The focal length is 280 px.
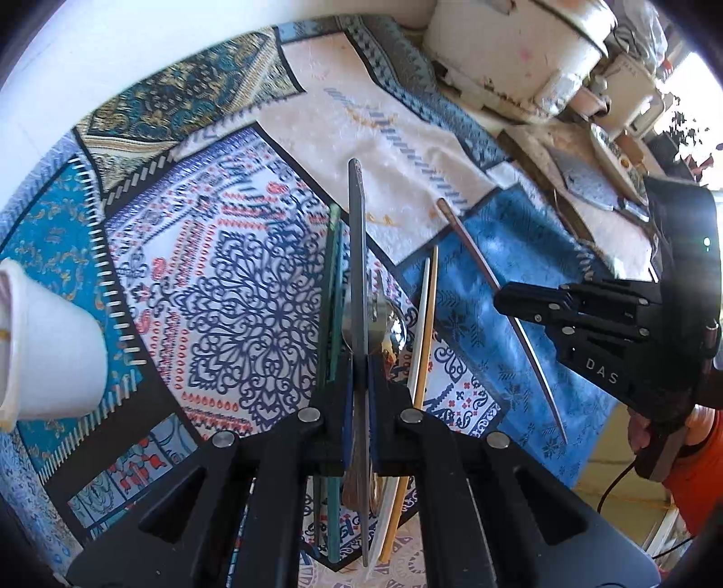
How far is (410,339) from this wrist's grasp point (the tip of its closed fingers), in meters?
0.061

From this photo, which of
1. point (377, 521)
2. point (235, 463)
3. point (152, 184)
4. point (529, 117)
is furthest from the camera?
point (529, 117)

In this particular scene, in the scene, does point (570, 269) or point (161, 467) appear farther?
point (570, 269)

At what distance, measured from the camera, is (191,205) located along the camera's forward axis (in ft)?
0.597

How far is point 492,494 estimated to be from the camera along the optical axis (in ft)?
0.169

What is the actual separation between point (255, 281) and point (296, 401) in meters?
0.081

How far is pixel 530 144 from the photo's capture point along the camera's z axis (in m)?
0.277

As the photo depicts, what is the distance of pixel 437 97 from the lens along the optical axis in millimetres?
297

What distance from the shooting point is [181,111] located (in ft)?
0.653

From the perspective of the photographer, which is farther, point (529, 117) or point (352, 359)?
point (529, 117)

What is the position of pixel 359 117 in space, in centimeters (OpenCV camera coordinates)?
(-0.3, -17.1, 23.6)

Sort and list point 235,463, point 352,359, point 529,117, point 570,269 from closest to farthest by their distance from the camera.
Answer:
point 235,463
point 352,359
point 570,269
point 529,117

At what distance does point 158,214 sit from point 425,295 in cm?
21.7

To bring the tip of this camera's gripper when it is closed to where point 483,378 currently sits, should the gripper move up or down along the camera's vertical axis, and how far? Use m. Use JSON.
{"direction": "down", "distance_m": 0.029}

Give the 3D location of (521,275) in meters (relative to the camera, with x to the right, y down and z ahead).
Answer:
(0.141, -0.014, 0.216)

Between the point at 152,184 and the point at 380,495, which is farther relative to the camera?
the point at 152,184

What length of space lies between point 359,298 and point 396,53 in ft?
1.134

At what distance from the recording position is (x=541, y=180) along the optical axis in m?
0.267

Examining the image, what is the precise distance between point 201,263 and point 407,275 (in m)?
0.146

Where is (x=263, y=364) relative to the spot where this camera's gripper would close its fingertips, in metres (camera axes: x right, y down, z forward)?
(-0.060, 0.010, 0.027)

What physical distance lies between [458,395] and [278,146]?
24.7cm

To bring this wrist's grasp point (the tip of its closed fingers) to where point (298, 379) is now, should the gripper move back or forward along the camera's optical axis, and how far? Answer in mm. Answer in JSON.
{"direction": "forward", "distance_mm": 28}

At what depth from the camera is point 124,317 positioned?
143 mm

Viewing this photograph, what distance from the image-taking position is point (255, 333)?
0.163 metres

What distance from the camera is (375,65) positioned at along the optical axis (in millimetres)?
266

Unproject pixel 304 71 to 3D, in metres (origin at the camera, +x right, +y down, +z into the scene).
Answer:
(-0.068, -0.259, 0.247)
